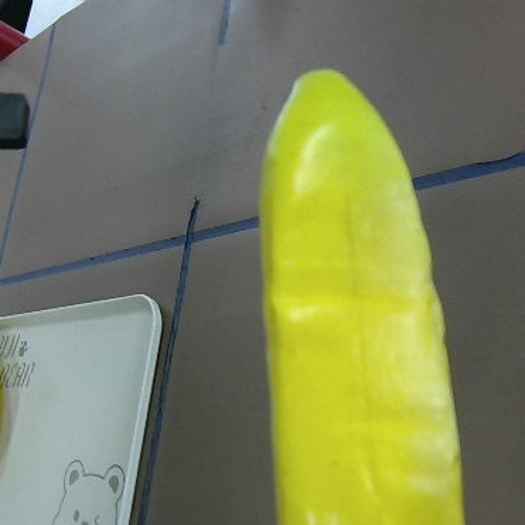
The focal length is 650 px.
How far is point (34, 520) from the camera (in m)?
0.649
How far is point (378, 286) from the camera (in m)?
0.119
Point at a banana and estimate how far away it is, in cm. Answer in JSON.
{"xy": [364, 430], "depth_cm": 11.3}
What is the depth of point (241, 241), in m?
0.552
